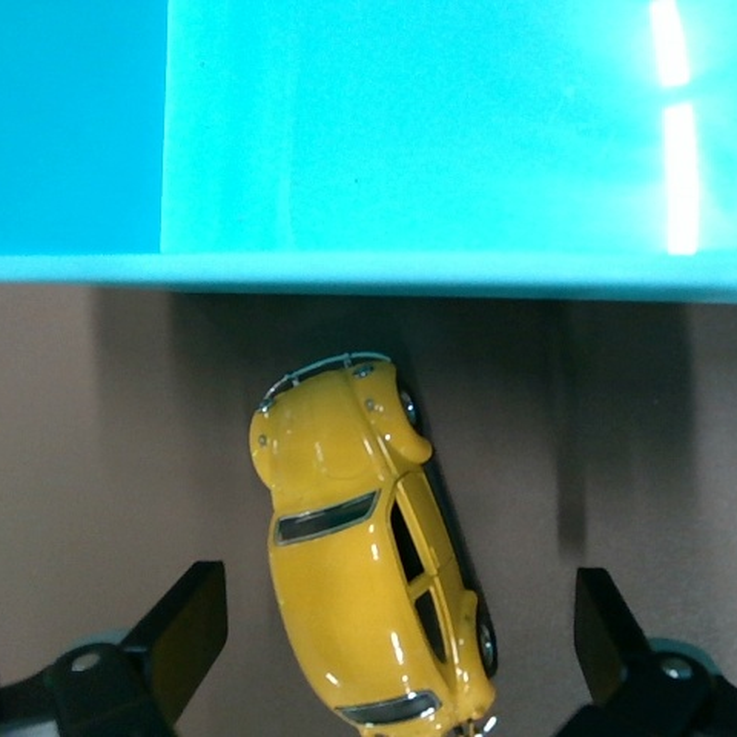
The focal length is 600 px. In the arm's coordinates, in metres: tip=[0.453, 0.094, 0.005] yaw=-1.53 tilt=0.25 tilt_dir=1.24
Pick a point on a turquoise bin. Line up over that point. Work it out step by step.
Turquoise bin: pixel (404, 152)
Going straight down, the gripper lands at: (402, 600)
Gap right in the image ≈ 0.000 m
Gap up in the image ≈ 0.127 m
Image right, in the arm's axes = (cos(yaw), sin(yaw)) = (cos(-1.53), sin(-1.53)) = (0.041, -0.999)
Image up, in the arm's axes = (-sin(yaw), cos(yaw)) = (0.999, 0.041)
Move = gap right × image right + gap up × image up = 0.000 × (0.041, -0.999) + 0.127 × (0.999, 0.041) = (0.127, 0.005) m
Goal = tip + move = (0.453, 0.094) + (0.127, 0.005) = (0.580, 0.099) m
Distance to move = √(0.127² + 0.005²) = 0.127 m
Lined up to begin with (within 0.02 m)? 0.127 ≥ 0.02, so no
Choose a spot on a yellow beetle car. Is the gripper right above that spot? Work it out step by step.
Yellow beetle car: pixel (360, 539)
Going straight down, the gripper lands at: (402, 600)
Gap right in the image ≈ -0.006 m
Gap up in the image ≈ 0.021 m
Image right, in the arm's axes = (cos(yaw), sin(yaw)) = (cos(-1.53), sin(-1.53)) = (0.041, -0.999)
Image up, in the arm's axes = (-sin(yaw), cos(yaw)) = (0.999, 0.041)
Move = gap right × image right + gap up × image up = -0.006 × (0.041, -0.999) + 0.021 × (0.999, 0.041) = (0.021, 0.007) m
Goal = tip + move = (0.453, 0.094) + (0.021, 0.007) = (0.474, 0.101) m
Distance to move = √(0.021² + 0.007²) = 0.022 m
Lined up (within 0.02 m)? 0.022 ≥ 0.02, so no
